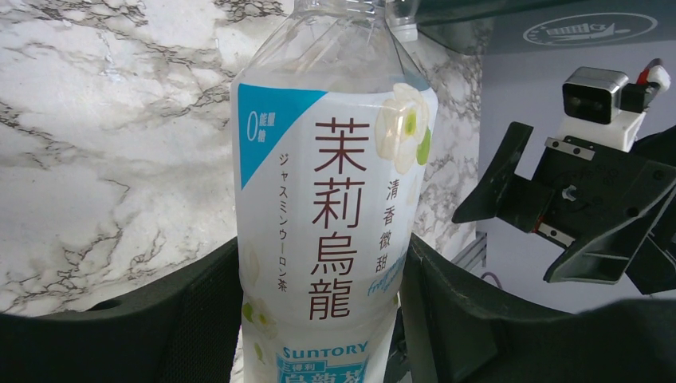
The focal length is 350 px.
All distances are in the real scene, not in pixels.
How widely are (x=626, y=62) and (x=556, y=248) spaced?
379 mm

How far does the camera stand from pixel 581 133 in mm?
317

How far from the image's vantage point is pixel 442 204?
621 mm

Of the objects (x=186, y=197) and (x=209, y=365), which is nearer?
(x=209, y=365)

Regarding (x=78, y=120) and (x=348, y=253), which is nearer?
(x=348, y=253)

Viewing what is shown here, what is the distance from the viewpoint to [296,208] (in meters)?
0.088

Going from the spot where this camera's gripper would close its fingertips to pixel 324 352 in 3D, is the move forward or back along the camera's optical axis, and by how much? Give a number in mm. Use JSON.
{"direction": "back", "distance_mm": 40}

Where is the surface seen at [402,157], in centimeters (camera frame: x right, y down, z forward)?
(1.6, -1.0, 9.0)

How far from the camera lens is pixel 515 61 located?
0.718 meters

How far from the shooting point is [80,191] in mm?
196

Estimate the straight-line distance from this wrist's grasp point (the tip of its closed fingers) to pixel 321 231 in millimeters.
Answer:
59

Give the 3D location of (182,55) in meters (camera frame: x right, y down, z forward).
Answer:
(-0.108, -0.095, 0.233)

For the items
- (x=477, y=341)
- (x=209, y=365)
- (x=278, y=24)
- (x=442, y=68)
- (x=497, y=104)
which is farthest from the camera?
(x=497, y=104)

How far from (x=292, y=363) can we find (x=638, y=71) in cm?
77.5

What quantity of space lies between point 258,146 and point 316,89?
0.067ft

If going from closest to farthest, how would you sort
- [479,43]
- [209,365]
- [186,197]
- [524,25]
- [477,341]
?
1. [477,341]
2. [209,365]
3. [186,197]
4. [524,25]
5. [479,43]

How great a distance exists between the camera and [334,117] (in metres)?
0.079

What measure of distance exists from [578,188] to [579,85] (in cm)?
9.0

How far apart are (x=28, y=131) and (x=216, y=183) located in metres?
0.112

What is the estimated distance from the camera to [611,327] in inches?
1.42

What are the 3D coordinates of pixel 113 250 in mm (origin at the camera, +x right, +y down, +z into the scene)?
(-141, 34, 212)

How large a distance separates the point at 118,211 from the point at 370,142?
0.195m

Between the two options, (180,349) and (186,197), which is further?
(186,197)

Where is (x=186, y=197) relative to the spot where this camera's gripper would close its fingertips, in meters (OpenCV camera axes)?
(-0.103, -0.017, 0.097)

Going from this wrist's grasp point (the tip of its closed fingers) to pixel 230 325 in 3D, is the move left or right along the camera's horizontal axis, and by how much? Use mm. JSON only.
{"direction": "left", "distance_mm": 29}

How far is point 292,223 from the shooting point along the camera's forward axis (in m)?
0.090

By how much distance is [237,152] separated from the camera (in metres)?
0.092
